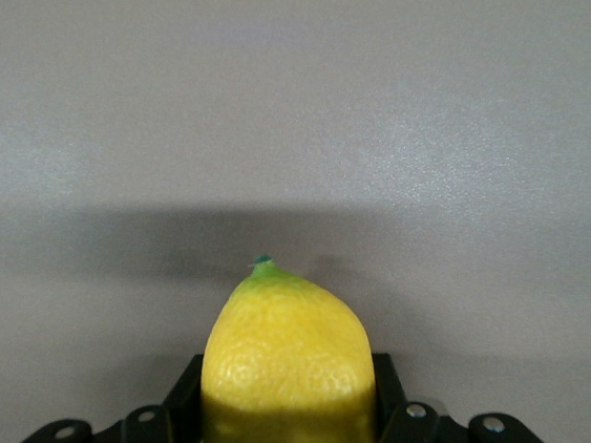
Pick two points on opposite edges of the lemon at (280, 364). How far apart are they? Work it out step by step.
Physical span: about 5.4 cm
Endpoints: (203, 364), (372, 364)
Apparent span = 372 - 203 = 169 px
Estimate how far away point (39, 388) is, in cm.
17.7
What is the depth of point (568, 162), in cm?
16.1
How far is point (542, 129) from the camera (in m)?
0.161
